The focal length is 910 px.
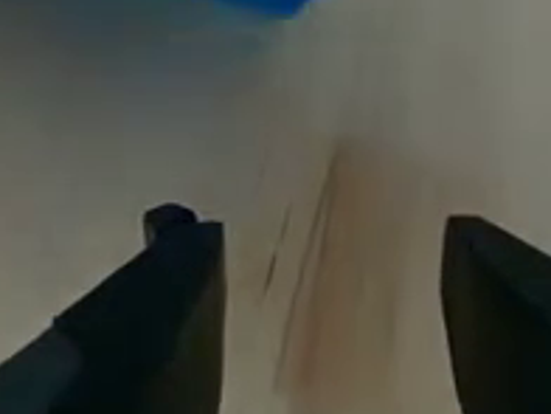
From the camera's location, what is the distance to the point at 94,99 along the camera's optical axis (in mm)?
219

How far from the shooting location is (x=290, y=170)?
0.724 ft

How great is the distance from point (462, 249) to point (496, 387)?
1.6 cm

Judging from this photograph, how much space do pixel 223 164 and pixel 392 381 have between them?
0.206 ft

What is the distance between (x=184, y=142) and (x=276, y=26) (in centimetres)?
5.1

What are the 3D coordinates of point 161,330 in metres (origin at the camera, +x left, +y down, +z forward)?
(0.009, 0.010, 0.076)

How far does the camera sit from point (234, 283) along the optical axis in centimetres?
19.9

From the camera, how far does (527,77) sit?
10.22 inches

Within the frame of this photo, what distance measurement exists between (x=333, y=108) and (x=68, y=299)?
0.086 meters

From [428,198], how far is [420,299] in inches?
1.15

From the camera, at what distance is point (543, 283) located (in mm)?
87

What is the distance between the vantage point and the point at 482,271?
0.092 metres

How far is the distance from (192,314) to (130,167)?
13.3 cm

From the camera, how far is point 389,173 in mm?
228

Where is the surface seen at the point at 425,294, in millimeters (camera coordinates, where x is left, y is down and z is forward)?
(-34, 19, 210)

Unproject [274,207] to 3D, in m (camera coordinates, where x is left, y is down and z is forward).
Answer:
(0.000, 0.000, 0.213)

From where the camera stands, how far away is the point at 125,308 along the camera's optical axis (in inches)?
3.15

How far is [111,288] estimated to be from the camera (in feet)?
0.277
